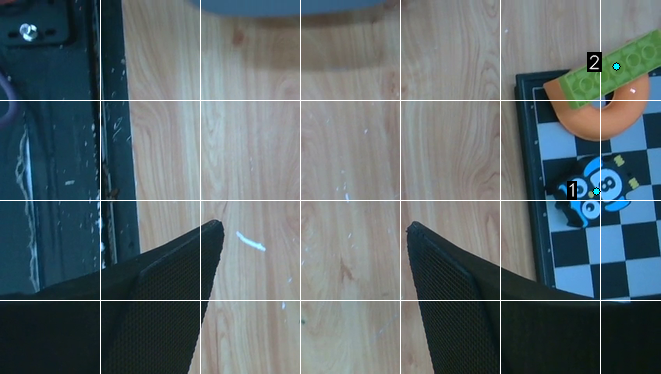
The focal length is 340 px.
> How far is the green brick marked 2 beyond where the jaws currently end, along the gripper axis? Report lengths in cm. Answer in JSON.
{"answer_cm": 19.8}
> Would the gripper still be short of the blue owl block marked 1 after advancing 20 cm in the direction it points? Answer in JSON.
{"answer": false}
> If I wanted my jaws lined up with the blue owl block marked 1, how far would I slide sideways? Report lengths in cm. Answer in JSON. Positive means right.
{"right_cm": 25.6}
